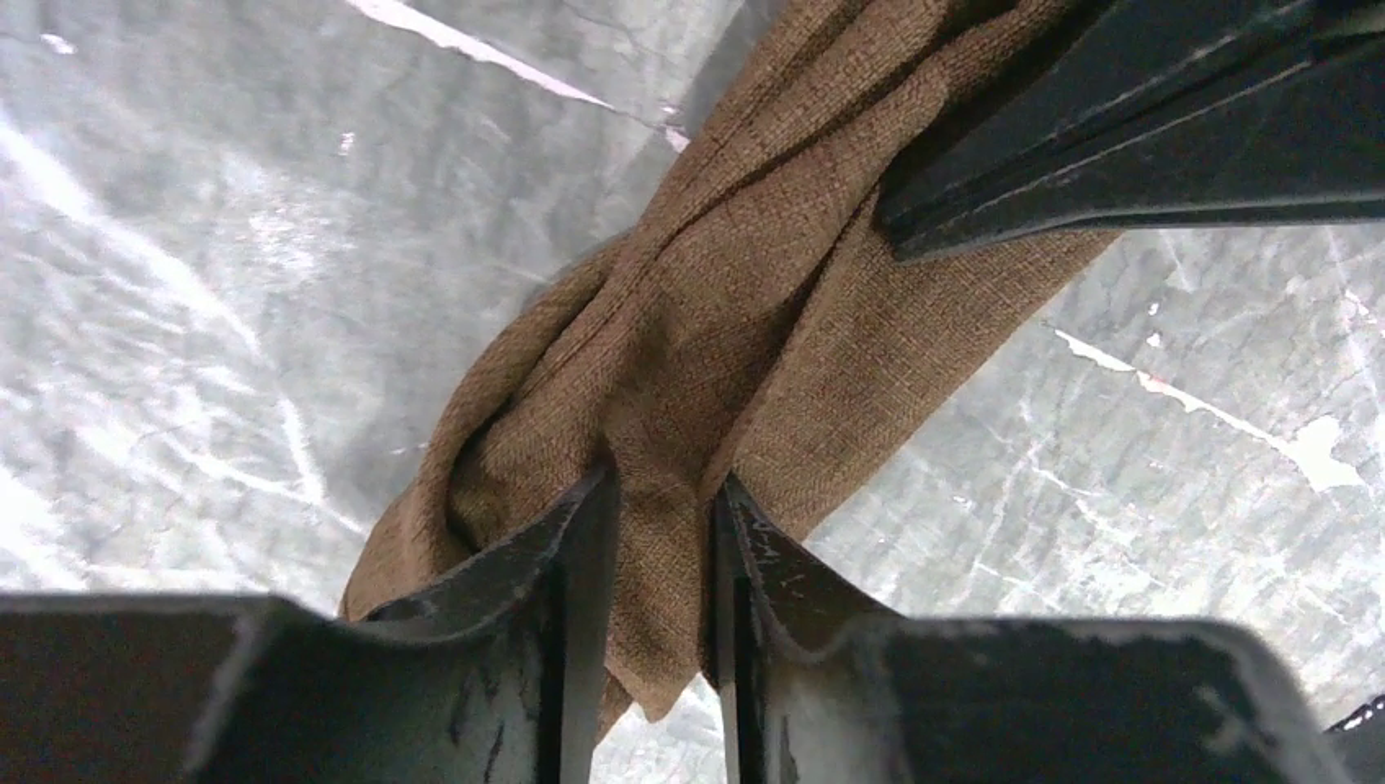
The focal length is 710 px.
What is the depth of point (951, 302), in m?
0.137
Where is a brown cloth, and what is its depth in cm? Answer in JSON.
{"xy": [737, 343], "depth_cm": 13.9}
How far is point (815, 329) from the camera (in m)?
0.136
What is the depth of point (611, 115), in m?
0.128
